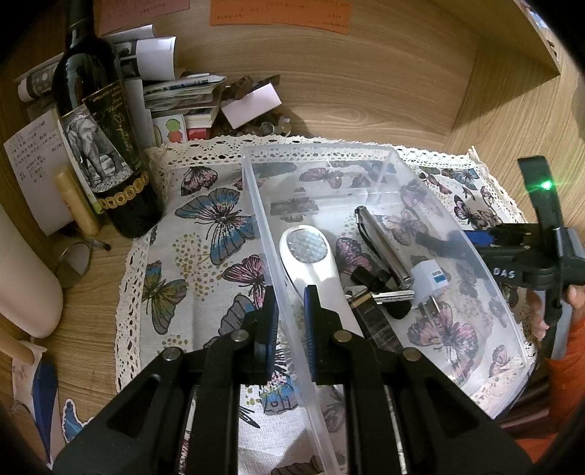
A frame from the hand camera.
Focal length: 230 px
Which is nearest the camera out of the silver pen-like tube located at (384, 245) and the spot at pixel (130, 341)?
The spot at pixel (130, 341)
Do you think the white handheld light located at (311, 263) or the butterfly cloth located at (205, 234) is closer to the camera?
The white handheld light
Could you tell me how far apart the white plug adapter located at (430, 281) and the white handheld light located at (311, 263) really are? I need it in inches. Roughly is fine.
4 in
Please report the distance between the lens and the white plug adapter located at (430, 281). I need it in inches. Roughly is fine.
6 in
Of the spot at pixel (119, 342) and the spot at pixel (355, 81), which one is farther from the camera?
The spot at pixel (355, 81)
